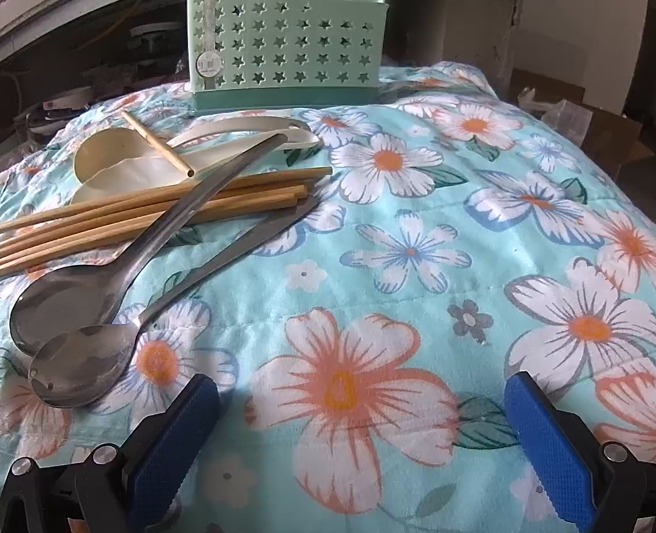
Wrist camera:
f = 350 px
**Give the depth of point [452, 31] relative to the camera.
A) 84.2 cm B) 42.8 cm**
B

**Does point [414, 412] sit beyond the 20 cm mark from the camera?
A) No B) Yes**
A

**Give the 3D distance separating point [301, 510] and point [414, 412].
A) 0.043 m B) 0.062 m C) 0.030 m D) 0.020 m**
A

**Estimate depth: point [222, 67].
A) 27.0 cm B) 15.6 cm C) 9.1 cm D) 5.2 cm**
A

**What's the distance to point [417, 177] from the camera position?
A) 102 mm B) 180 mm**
B

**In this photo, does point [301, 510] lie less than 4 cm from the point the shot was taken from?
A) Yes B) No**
B

